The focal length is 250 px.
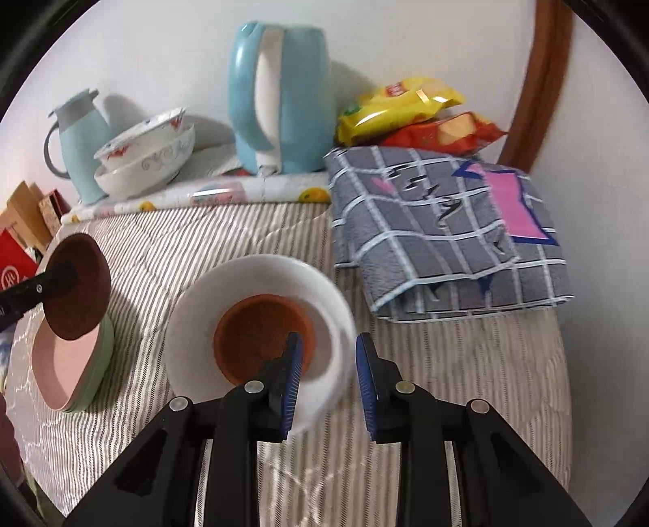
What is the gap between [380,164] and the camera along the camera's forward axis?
0.764ft

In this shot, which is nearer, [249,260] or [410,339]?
[249,260]

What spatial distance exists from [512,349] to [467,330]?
0.06 meters

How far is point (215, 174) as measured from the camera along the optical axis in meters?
0.33

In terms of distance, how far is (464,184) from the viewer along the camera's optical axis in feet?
0.72

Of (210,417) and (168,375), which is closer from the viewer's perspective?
(210,417)

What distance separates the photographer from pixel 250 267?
17.2 cm

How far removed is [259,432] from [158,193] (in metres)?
0.35

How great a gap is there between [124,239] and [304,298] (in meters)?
0.30

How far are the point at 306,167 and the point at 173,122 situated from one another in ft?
0.73

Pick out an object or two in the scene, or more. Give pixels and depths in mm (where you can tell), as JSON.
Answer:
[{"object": "brown bowl", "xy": [78, 287]}, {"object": "green plate", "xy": [101, 356]}, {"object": "pink plate", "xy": [64, 364]}, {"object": "white plate", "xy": [258, 279], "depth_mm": 176}, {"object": "checked cloth", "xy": [441, 231], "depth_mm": 211}, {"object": "terracotta bowl", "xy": [258, 337], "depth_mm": 162}]

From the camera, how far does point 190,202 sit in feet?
0.91

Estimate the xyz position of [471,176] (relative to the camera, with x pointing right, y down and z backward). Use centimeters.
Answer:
(15.0, -10.5, -21.8)

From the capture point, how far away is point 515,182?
225 mm

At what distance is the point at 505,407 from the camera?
0.16 m

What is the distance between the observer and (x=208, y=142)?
0.40 metres

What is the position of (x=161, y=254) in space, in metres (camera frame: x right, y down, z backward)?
(-0.202, -0.026, -0.250)

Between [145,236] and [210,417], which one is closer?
[210,417]
